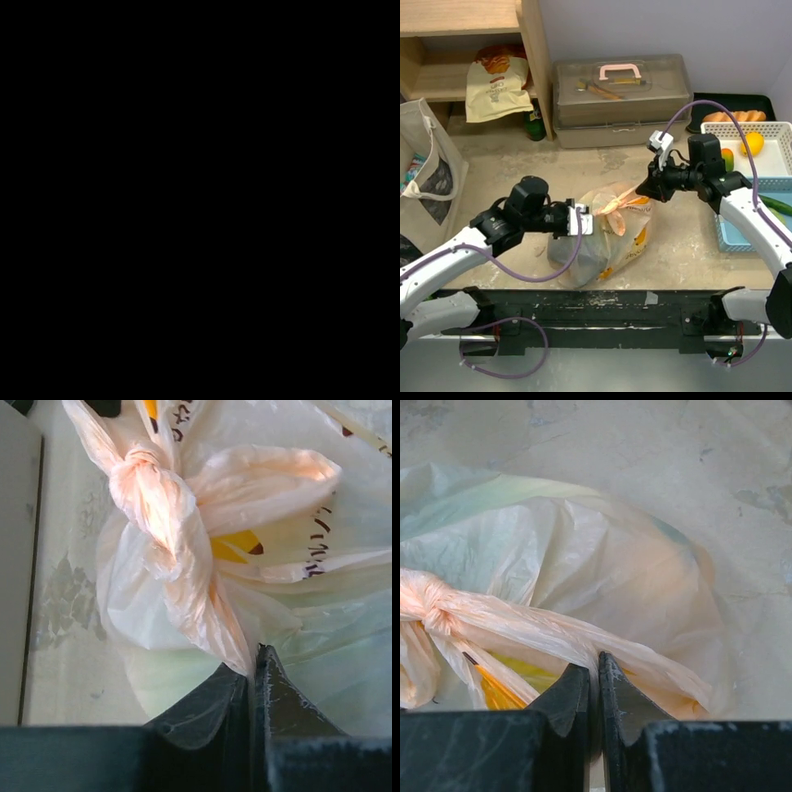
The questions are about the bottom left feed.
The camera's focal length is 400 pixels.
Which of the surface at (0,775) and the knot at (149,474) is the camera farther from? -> The knot at (149,474) sits farther back.
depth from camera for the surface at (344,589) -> It's 161 mm away.
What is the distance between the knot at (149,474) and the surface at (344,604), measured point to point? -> I'd say 93 mm.
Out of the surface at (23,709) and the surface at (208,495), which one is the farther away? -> That's the surface at (23,709).
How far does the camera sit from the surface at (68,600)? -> 455 mm or so.
